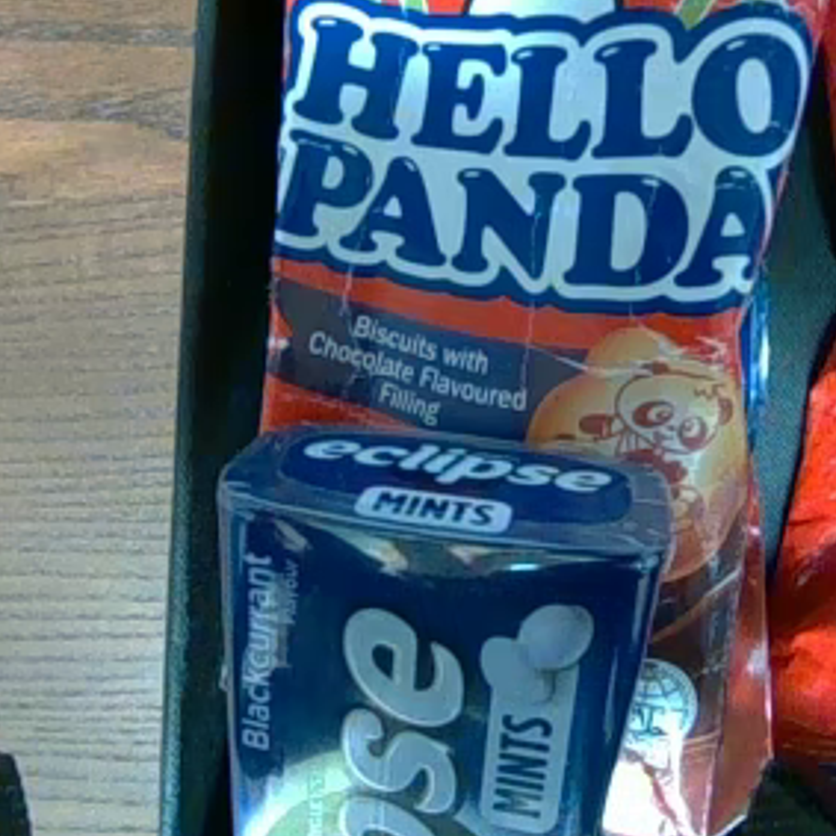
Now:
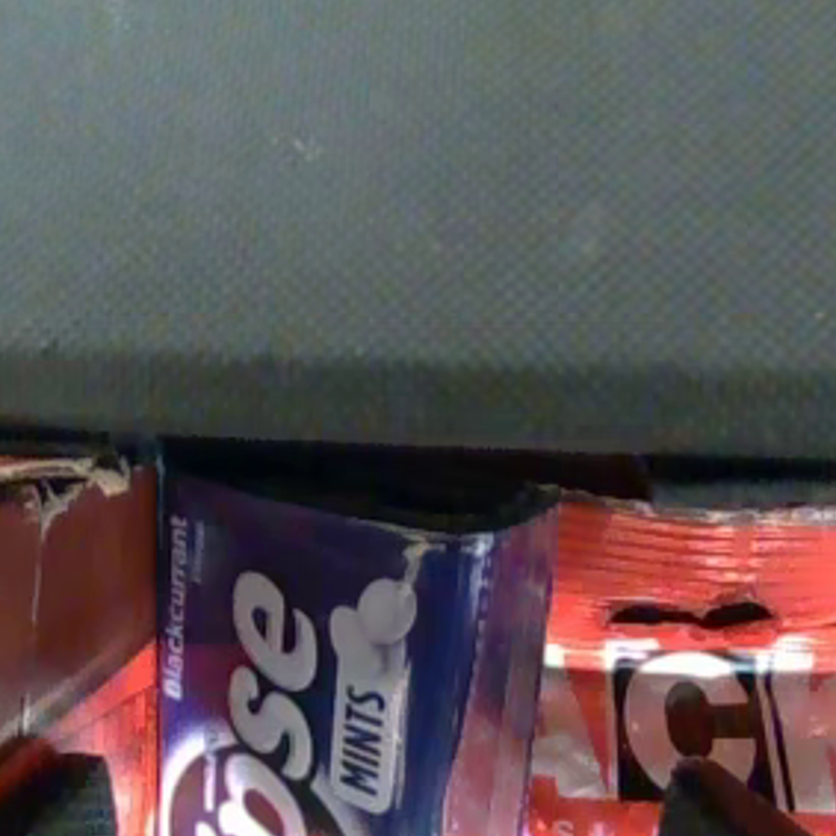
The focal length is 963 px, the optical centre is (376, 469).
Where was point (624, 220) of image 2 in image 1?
out of view
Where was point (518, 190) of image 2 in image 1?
out of view
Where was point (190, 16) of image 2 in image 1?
out of view
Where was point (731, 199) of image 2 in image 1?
out of view
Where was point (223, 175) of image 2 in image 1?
out of view
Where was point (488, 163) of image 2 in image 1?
out of view
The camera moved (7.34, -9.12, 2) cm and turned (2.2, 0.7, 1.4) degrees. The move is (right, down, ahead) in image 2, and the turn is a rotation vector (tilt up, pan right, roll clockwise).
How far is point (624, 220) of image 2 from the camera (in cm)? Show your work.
In image 1: out of view, so can't triangulate
Estimated depth ≈ 6.6 cm
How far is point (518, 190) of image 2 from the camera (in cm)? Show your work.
In image 1: out of view, so can't triangulate
Estimated depth ≈ 6.7 cm
